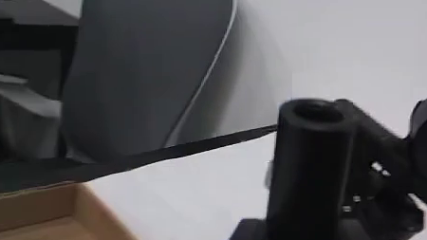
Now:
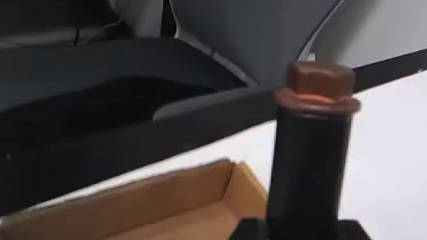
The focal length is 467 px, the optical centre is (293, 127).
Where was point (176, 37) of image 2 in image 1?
[69, 157]
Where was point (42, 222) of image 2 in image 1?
out of view
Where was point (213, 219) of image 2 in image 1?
[63, 224]
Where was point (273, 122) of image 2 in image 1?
[120, 173]
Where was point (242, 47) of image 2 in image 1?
[121, 151]
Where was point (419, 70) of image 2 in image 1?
[243, 140]
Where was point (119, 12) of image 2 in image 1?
[16, 149]
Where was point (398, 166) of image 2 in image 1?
[211, 192]
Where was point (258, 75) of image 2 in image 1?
hidden
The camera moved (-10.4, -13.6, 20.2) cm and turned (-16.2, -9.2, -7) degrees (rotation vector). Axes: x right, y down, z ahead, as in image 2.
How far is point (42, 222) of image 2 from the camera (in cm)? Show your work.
Same point in image 1: out of view, so can't triangulate
Depth by eye ≈ 27.0 cm
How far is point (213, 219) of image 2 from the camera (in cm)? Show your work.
Same point in image 1: (63, 224)
Lens distortion: small
With the camera's turn undone = (63, 224) rotated by (16.2, 9.2, 7) degrees = (151, 66)
Shift in y = 66 - 219 = -153 px
Pixels from centre = 66 - 127 = -61 px
Depth = (focal length · move down - pixels from centre · move ahead) / shift = (467 · (-13.6) - (-61) · 20.2) / (-153) = (-6351.2 - (-1232.2)) / (-153) = -5119 / (-153) = 33.5 cm
